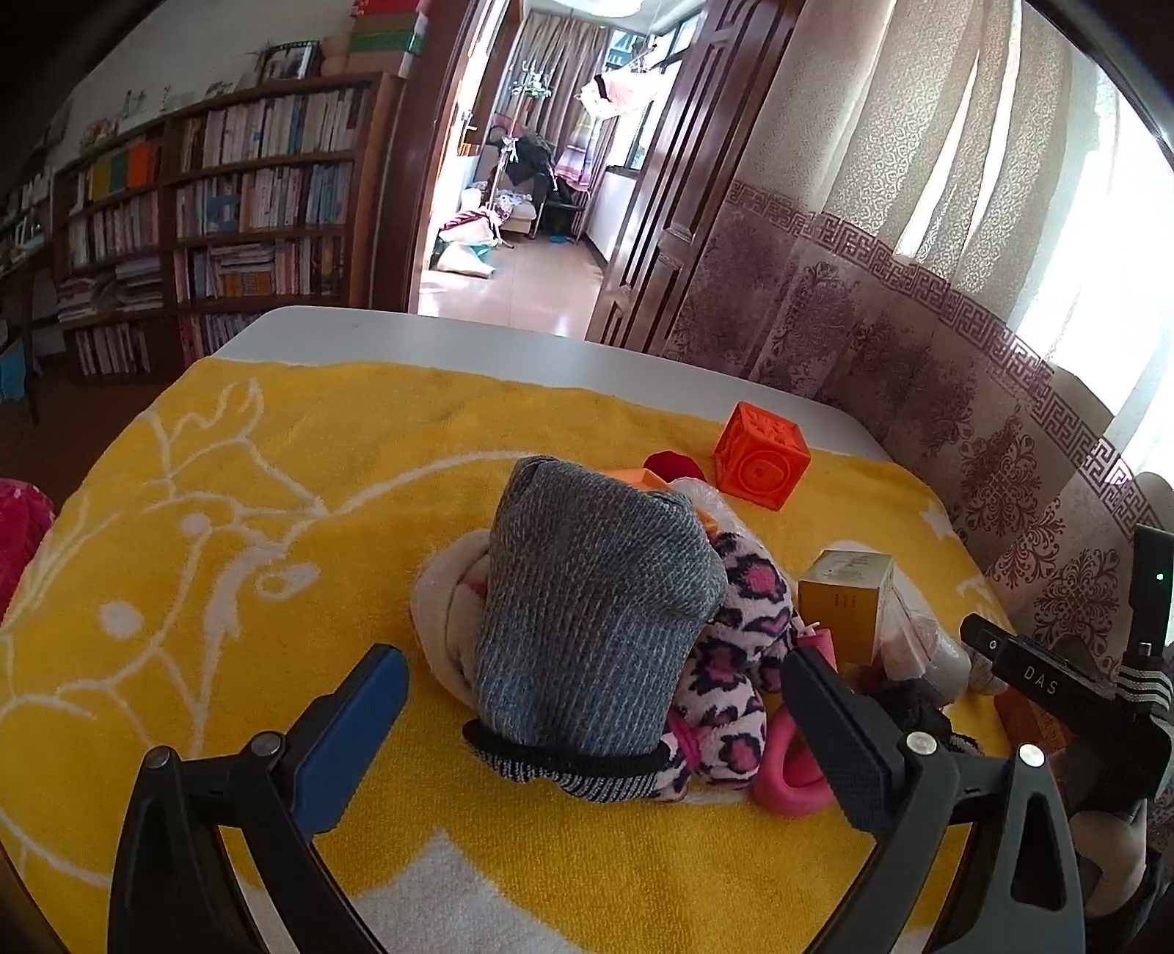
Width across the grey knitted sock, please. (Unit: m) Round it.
0.06
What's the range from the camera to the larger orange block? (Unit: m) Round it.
0.30
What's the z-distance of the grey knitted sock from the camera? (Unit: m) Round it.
0.10
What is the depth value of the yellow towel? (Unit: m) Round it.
0.18
